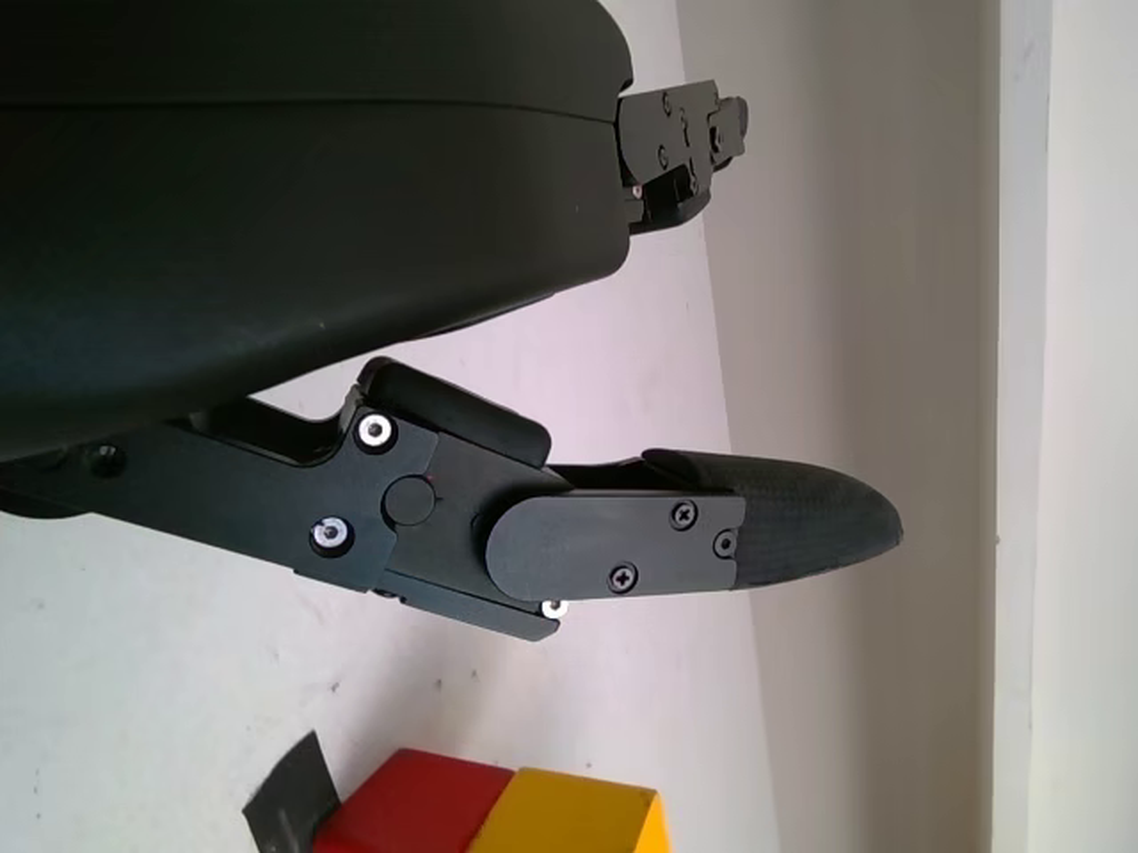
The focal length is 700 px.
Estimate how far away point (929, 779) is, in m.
0.563
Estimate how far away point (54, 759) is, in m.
0.144
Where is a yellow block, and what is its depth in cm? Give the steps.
Location: (546, 813)
Edges: (493, 811), (662, 811)
Span in the image = 662 - 493 = 169 px
Real span ≈ 4.9 cm
Distance from the camera = focal length * real span / span in the image = 700 * 4.9 / 169 = 20.3 cm
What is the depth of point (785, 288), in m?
0.483
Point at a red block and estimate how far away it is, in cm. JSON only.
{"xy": [424, 804], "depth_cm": 21.0}
